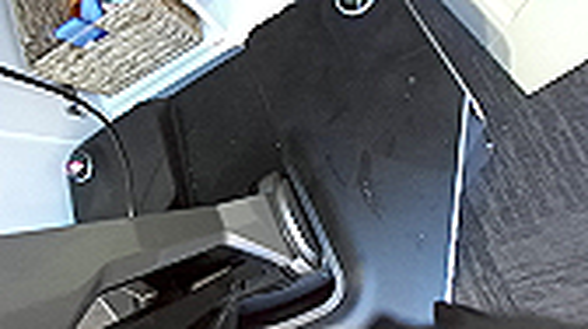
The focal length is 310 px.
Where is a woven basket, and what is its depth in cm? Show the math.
Position in the image: (152, 26)
Edges: (26, 47), (190, 47)
Span in the image = 190 - 26 = 164 px
Real span ≈ 34.2 cm
Depth = focal length * real span / span in the image = 310 * 34.2 / 164 = 64.6 cm
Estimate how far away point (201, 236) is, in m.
0.222
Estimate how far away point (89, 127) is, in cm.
72.0
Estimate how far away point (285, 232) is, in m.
0.325
